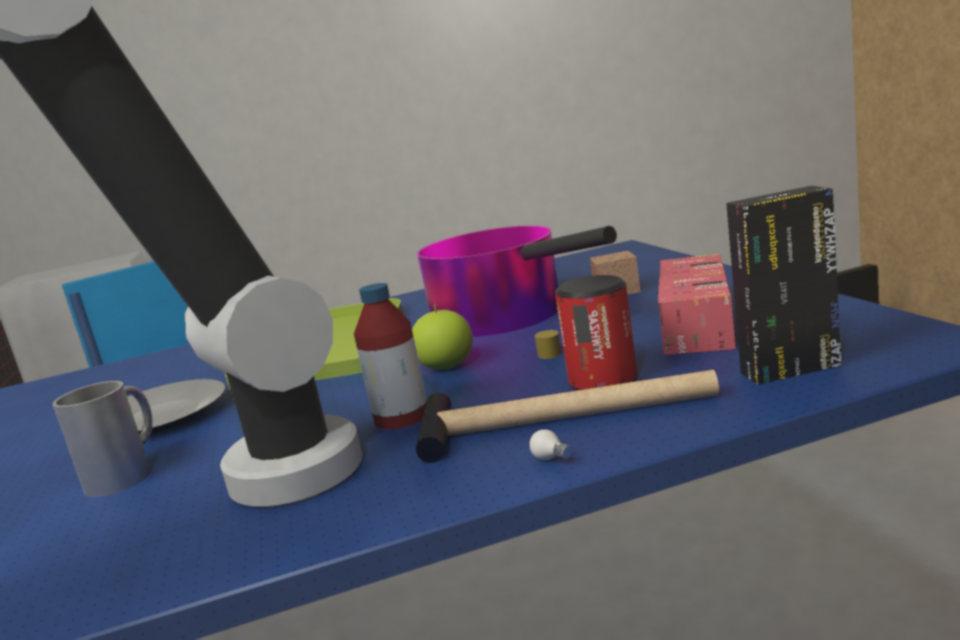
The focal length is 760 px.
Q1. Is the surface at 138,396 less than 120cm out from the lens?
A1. yes

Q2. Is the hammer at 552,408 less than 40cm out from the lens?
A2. no

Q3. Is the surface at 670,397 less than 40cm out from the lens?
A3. no

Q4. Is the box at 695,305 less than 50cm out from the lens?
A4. no

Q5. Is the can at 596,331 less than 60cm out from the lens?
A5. no

